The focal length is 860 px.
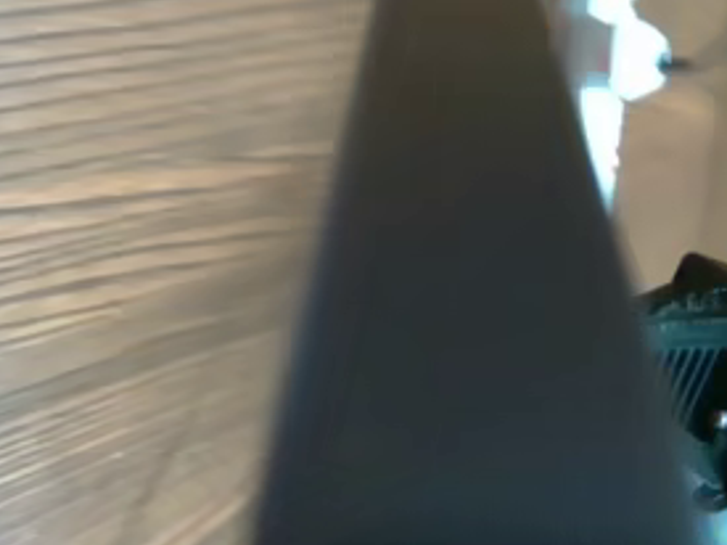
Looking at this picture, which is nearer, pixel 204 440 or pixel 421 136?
pixel 421 136

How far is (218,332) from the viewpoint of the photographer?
15.53 inches

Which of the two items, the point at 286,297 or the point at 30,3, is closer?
the point at 30,3

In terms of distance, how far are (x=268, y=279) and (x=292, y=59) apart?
0.101m

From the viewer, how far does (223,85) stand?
36.4 centimetres

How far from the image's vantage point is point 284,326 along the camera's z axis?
42.9cm

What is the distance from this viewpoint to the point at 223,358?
15.81 inches

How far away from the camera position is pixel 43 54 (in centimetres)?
30.0

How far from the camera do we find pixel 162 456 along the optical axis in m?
0.387

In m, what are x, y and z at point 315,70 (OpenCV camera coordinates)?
(-0.021, -0.094, 0.404)

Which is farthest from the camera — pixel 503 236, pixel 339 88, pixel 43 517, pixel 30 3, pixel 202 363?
pixel 339 88

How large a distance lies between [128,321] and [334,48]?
158 mm

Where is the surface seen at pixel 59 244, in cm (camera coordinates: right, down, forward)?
(-10.8, -1.0, 32.3)

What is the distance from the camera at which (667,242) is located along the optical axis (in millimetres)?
862

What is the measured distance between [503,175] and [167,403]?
33.1 cm

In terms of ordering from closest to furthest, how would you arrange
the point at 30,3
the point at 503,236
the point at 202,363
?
the point at 503,236 < the point at 30,3 < the point at 202,363

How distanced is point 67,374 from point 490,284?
30.4cm

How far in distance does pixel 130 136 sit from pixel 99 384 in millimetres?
98

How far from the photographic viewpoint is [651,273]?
84.6 centimetres

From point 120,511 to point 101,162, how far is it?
5.84 inches

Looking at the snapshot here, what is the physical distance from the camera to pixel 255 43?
37.1 centimetres

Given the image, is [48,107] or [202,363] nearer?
[48,107]

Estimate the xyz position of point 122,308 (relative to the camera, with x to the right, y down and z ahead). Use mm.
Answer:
(-93, 14, 352)
